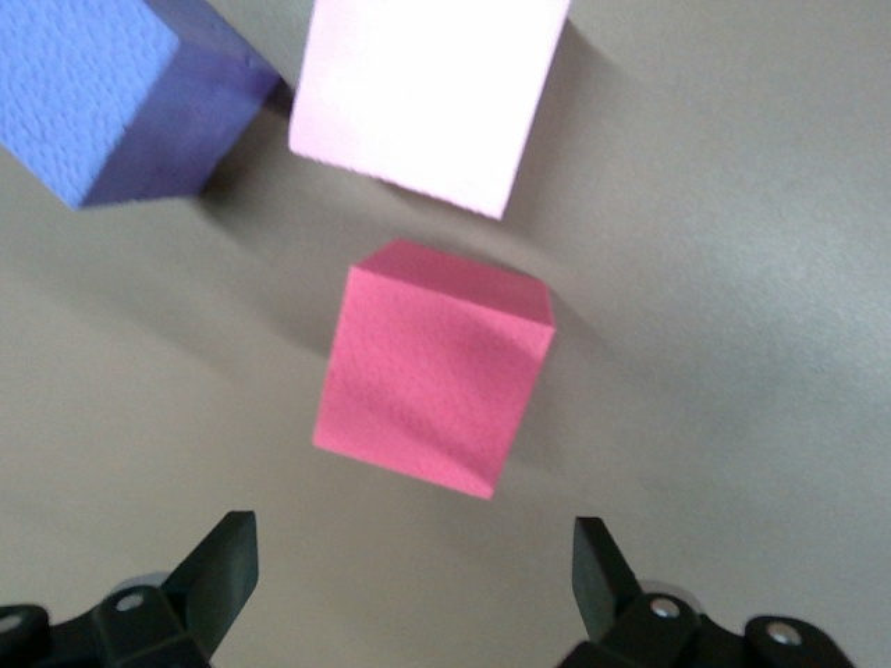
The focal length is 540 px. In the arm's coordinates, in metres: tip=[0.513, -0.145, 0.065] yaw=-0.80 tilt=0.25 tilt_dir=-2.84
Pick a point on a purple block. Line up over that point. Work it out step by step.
Purple block: at (119, 98)
Going straight down, the gripper lands at: (444, 434)
Gap right in the image: about -0.076 m
Gap up in the image: about 0.128 m
Image right, in the arm's axes = (cos(yaw), sin(yaw)) = (cos(-0.80), sin(-0.80)) = (0.697, -0.717)
Image up, in the arm's axes = (-sin(yaw), cos(yaw)) = (0.717, 0.697)
Move = gap right * image right + gap up * image up = -0.076 * (0.697, -0.717) + 0.128 * (0.717, 0.697) = (0.039, 0.144) m
New position = tip + move = (0.513, -0.145) + (0.039, 0.144) = (0.552, -0.001) m
Length of the move = sqrt(0.039^2 + 0.144^2) = 0.149 m
Lined up before the move (within 0.02 m)? 0.149 >= 0.02, so no
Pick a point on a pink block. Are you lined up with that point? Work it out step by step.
Pink block: at (425, 98)
Going straight down, the gripper lands at: (444, 434)
Gap right in the image: about 0.005 m (measured in the arm's xy plane; from this camera angle, the point appears left of the landing spot)
Gap up in the image: about 0.126 m
Image right, in the arm's axes = (cos(yaw), sin(yaw)) = (cos(-0.80), sin(-0.80)) = (0.697, -0.717)
Image up, in the arm's axes = (-sin(yaw), cos(yaw)) = (0.717, 0.697)
Move = gap right * image right + gap up * image up = 0.005 * (0.697, -0.717) + 0.126 * (0.717, 0.697) = (0.094, 0.084) m
New position = tip + move = (0.513, -0.145) + (0.094, 0.084) = (0.607, -0.061) m
Length of the move = sqrt(0.094^2 + 0.084^2) = 0.126 m
Lined up (within 0.02 m)? 0.126 >= 0.02, so no
